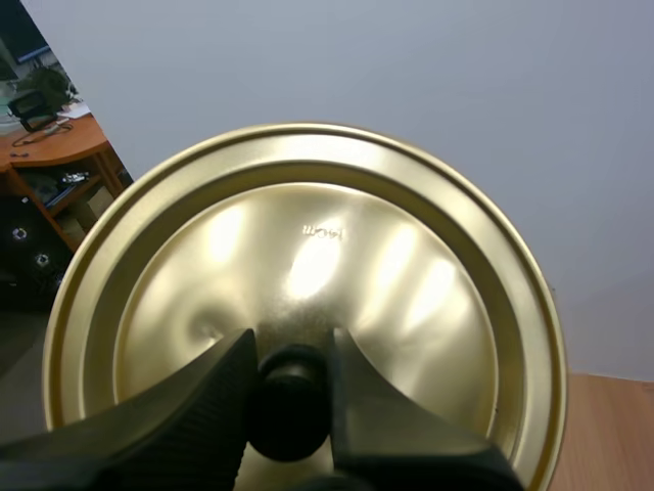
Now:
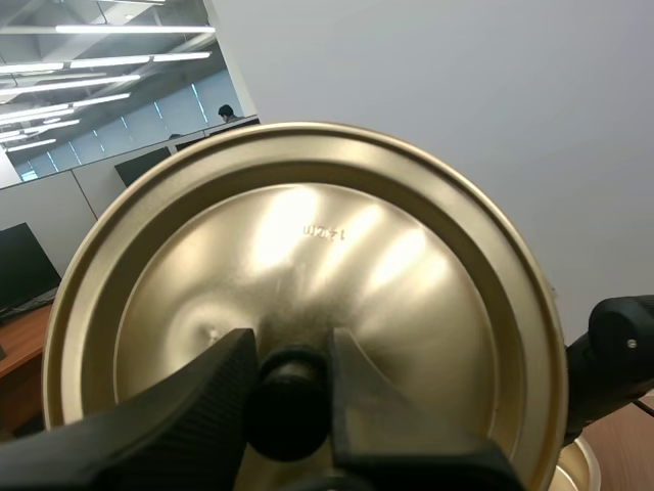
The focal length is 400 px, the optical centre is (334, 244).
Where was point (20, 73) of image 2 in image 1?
out of view
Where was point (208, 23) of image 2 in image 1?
out of view
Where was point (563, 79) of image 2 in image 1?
[483, 27]
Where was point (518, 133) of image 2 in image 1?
[416, 96]
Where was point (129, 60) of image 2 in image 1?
out of view
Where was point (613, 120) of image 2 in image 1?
[535, 96]
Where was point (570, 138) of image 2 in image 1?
[480, 112]
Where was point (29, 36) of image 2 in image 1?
out of view
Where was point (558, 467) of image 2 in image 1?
hidden
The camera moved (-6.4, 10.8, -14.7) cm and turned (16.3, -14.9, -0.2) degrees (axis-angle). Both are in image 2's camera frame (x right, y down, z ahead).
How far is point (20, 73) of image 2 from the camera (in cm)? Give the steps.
Match in image 1: out of view, so can't triangulate
Estimated depth ≈ 385.9 cm
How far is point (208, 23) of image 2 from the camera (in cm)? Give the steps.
Match in image 1: out of view, so can't triangulate
Estimated depth ≈ 384.1 cm
